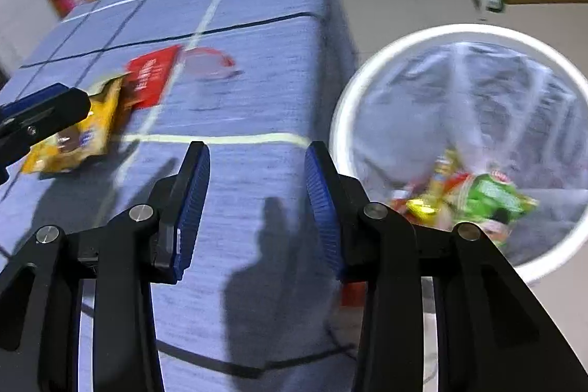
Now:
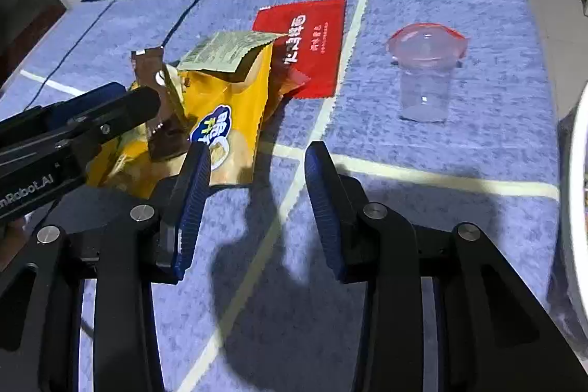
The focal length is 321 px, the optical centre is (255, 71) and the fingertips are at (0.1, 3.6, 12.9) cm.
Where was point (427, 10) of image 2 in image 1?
[230, 42]
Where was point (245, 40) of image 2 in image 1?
[111, 77]
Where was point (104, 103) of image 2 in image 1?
[34, 105]
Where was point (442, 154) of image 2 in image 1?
[214, 126]
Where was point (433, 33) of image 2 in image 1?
[201, 54]
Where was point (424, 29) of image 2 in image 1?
[199, 55]
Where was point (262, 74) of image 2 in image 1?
[114, 94]
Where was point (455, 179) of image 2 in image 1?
[217, 138]
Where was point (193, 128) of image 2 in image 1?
[81, 135]
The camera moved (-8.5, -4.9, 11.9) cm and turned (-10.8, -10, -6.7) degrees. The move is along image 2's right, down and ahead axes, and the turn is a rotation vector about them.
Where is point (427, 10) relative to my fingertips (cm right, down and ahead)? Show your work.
In image 1: (230, 42)
Lens distortion: too large to triangulate
Depth by eye ~ 20.5 cm
Right of the camera ~ 12.5 cm
Down from the camera ~ -4.4 cm
From the fingertips = (right, down, depth) - fingertips = (12.5, -4.4, 20.5) - (0.1, 3.6, 12.9) = (12.4, -8.0, 7.6) cm
Would closing now pinch that exact spot? no
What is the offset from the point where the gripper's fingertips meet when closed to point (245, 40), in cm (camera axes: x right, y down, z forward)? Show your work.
In image 1: (111, 77)
Lens distortion: too large to triangulate
Depth by eye ~ 19.5 cm
Right of the camera = (x - centre x) * depth / focal length = (245 - 255) * 19.5 / 321 = -0.6 cm
Down from the camera = (y - centre y) * depth / focal length = (40 - 71) * 19.5 / 321 = -1.9 cm
From the fingertips = (right, down, depth) - fingertips = (-0.6, -1.9, 19.5) - (0.1, 3.6, 12.9) = (-0.7, -5.5, 6.6) cm
Would closing now pinch that exact spot? no
